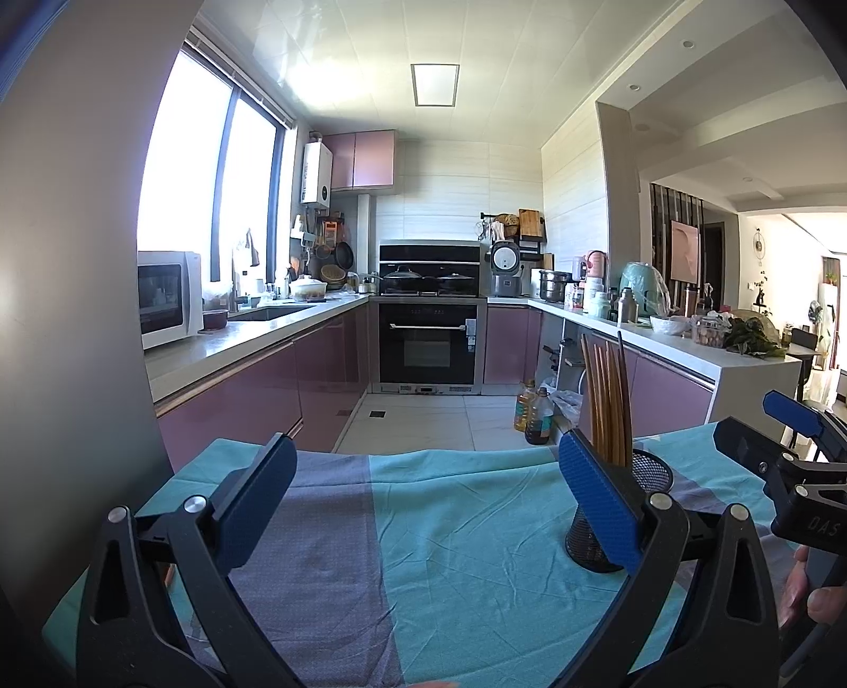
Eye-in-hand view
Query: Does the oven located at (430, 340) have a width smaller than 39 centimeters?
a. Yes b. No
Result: b
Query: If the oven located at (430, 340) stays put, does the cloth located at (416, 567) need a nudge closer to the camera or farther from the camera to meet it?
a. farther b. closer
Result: a
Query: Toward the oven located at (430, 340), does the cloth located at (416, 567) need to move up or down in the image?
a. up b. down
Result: a
